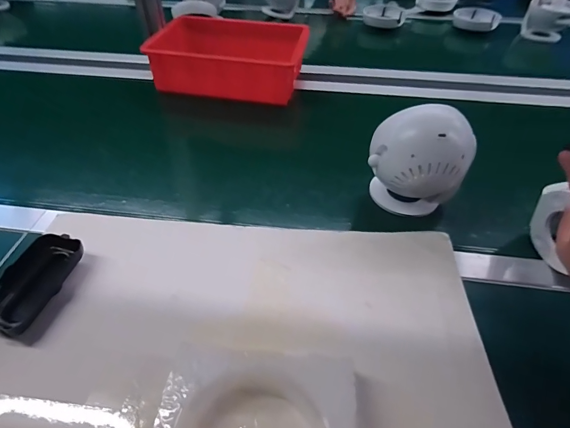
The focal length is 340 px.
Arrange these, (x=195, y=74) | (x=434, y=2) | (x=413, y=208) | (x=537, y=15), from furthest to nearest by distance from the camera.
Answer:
(x=434, y=2)
(x=537, y=15)
(x=195, y=74)
(x=413, y=208)

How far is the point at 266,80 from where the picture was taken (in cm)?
63.8

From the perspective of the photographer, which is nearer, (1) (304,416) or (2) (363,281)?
(1) (304,416)

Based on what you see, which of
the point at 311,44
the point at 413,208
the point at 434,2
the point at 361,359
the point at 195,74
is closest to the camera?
the point at 361,359

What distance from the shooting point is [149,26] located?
2.298ft

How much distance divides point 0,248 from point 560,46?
1556 mm

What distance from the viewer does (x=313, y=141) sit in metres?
0.84

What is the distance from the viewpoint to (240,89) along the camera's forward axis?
0.68 meters

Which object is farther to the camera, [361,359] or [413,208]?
[413,208]

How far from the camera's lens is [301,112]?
0.81 m

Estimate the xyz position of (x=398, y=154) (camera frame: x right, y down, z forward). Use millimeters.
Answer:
(131, -69, 403)

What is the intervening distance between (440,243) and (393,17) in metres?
0.79

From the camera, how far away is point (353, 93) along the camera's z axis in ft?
2.51

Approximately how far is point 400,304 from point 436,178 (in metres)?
0.15

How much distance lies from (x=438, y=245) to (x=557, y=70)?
1.19 metres

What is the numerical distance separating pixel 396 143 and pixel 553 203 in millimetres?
181

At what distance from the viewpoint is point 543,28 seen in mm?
922

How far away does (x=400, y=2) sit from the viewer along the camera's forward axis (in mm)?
1199

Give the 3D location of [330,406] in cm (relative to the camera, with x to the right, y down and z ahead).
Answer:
(3.5, 15.0, 25.9)

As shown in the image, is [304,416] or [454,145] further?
[454,145]

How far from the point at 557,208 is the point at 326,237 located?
250 mm

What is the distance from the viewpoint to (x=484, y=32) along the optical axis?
953mm

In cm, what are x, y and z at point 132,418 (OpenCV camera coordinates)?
(-12.8, 17.1, 26.9)
